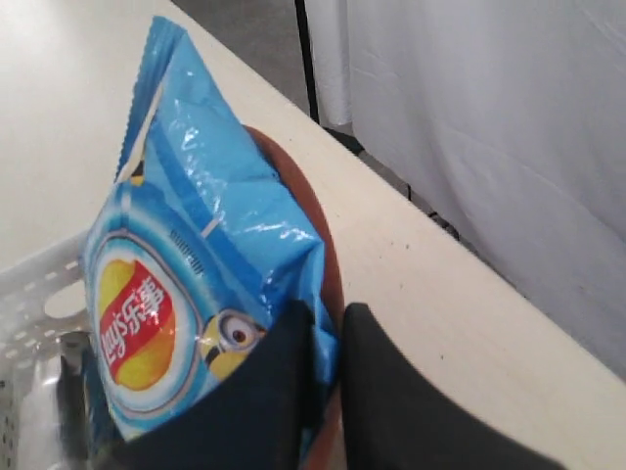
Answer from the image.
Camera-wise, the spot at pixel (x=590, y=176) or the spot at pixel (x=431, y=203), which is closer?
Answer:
spot at pixel (x=590, y=176)
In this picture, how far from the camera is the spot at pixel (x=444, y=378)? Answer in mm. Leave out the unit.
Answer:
243
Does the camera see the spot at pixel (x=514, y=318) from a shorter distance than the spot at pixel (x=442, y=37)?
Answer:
Yep
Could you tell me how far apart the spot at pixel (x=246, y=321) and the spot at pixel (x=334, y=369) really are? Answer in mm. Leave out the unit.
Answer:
26
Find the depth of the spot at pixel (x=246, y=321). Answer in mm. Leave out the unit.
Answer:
112
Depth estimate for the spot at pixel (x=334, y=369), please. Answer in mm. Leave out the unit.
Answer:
95
